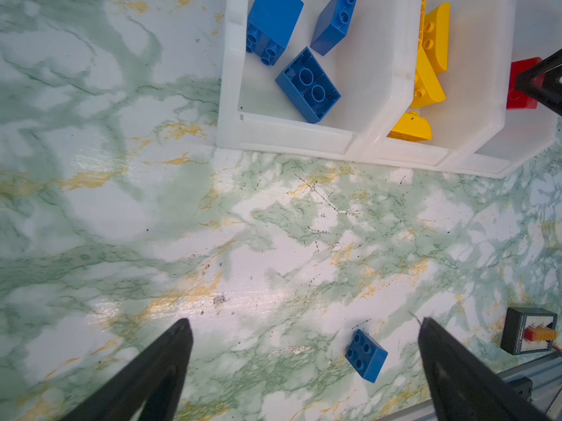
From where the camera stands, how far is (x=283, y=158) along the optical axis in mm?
218

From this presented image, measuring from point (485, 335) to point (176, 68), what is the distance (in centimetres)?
53.3

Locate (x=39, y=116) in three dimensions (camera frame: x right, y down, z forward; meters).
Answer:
(-0.152, -0.057, 0.164)

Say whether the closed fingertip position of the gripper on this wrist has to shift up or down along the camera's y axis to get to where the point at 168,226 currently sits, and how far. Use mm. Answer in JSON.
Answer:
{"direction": "up", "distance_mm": 34}

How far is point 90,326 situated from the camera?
0.189 meters

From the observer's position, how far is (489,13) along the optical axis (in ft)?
0.625

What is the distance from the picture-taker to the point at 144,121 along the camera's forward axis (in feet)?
0.594

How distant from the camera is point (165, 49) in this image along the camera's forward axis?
17.8 cm

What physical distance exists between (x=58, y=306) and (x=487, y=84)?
15.06 inches

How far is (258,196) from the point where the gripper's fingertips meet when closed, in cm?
13.4

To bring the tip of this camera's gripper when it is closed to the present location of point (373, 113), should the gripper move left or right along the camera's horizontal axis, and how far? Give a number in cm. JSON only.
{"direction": "right", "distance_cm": 6.3}

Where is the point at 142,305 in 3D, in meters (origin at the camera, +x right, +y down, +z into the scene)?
(-0.104, 0.067, 0.198)

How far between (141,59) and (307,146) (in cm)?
13.4

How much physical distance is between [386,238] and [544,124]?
0.219 metres

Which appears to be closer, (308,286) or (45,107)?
(45,107)

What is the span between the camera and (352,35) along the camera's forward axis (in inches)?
7.87

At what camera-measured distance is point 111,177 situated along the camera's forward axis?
0.180 m

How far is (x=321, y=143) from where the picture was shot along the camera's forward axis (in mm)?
186

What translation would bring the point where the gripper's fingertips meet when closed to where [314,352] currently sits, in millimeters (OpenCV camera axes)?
(28, 94, 159)

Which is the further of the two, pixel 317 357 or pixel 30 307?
pixel 317 357

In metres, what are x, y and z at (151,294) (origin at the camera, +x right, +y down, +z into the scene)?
(-0.098, 0.059, 0.199)

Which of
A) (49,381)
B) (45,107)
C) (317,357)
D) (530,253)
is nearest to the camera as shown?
(45,107)

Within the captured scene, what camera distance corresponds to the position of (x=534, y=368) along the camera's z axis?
42.6 centimetres

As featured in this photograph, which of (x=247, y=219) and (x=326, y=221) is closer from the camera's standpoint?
(x=247, y=219)

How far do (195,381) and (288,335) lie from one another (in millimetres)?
86

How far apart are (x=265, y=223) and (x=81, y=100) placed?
153mm

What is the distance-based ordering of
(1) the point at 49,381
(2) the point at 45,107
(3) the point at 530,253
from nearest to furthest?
(2) the point at 45,107, (1) the point at 49,381, (3) the point at 530,253
